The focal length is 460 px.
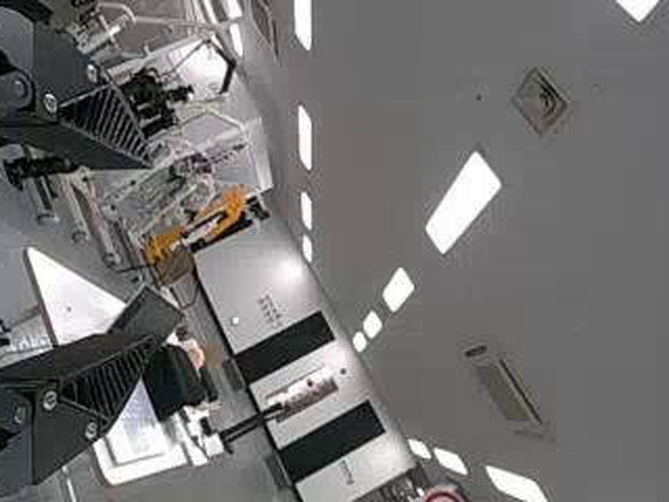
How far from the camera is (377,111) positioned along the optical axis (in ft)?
12.828

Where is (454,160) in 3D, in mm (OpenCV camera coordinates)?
(822, -628, 3185)

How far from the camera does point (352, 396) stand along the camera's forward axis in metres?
9.232

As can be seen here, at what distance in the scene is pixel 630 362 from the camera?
8.325 ft

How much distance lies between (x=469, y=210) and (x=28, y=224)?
9.745ft

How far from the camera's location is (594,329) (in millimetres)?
2681

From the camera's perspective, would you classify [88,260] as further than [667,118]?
Yes

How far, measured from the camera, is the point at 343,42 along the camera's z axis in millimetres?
3886

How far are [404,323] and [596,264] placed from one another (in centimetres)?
363.7

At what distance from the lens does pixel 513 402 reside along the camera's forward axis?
13.212 ft

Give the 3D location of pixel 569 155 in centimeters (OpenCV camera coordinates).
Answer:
(112.7, -45.8, 225.0)

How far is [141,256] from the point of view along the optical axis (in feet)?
17.966

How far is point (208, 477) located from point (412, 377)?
11.090 feet

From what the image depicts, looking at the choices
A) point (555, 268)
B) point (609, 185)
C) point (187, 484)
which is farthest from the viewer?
point (187, 484)

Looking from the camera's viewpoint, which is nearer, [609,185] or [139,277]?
[609,185]

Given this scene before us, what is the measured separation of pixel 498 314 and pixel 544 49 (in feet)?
6.976

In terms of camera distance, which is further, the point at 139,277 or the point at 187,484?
the point at 139,277

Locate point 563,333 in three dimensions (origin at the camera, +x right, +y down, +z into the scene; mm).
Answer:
(1447, 525, 2973)

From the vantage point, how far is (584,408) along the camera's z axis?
10.278 feet

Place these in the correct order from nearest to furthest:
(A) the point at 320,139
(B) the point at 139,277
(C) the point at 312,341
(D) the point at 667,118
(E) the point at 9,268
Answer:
(D) the point at 667,118 → (E) the point at 9,268 → (B) the point at 139,277 → (A) the point at 320,139 → (C) the point at 312,341

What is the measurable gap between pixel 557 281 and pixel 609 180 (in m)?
0.848

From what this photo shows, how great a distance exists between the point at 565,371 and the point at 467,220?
1.196 metres

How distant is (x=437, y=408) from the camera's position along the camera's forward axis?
6253 millimetres
